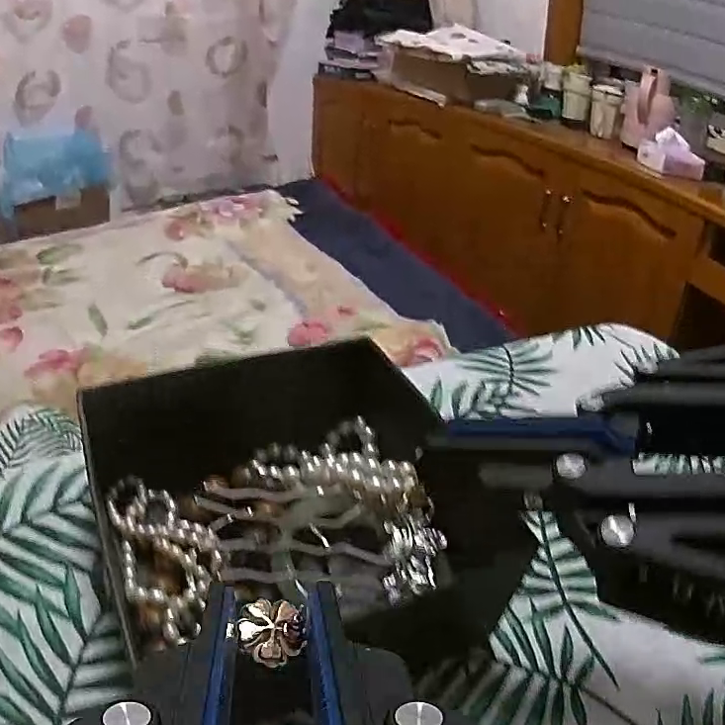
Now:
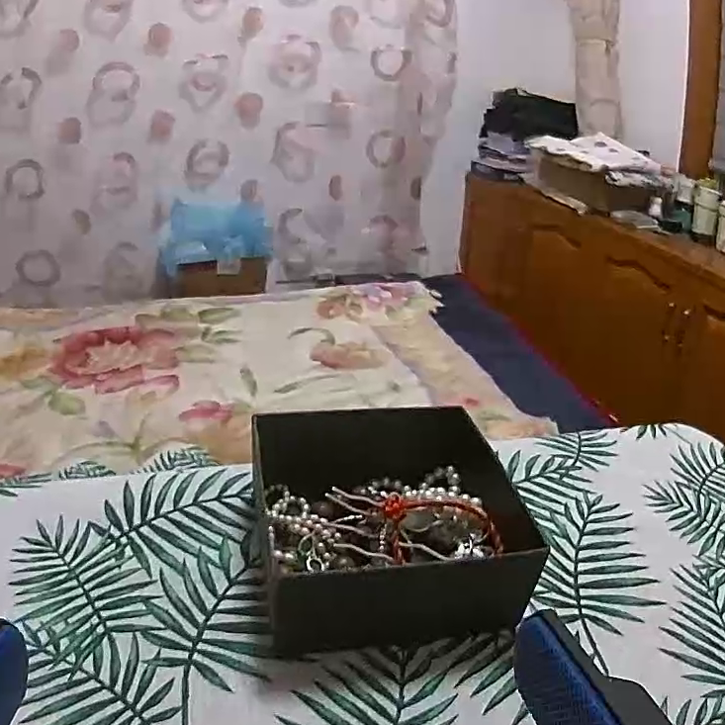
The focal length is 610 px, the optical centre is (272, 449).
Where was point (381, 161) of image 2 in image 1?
[222, 71]
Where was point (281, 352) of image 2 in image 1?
[130, 283]
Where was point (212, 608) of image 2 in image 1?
[66, 685]
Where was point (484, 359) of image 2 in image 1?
[351, 263]
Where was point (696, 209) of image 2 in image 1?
[566, 95]
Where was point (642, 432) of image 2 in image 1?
[577, 339]
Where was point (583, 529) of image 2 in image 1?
hidden
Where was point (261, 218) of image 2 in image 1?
[99, 143]
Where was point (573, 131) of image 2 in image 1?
[427, 24]
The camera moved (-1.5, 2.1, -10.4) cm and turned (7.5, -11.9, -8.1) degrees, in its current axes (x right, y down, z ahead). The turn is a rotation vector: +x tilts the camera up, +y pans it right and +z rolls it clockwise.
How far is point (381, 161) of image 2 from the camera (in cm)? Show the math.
Same point in image 1: (222, 71)
Lens distortion: too large to triangulate
Estimated depth ≈ 201.4 cm
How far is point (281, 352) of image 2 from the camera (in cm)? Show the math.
Same point in image 1: (130, 283)
Lens distortion: too large to triangulate
Estimated depth ≈ 122.3 cm
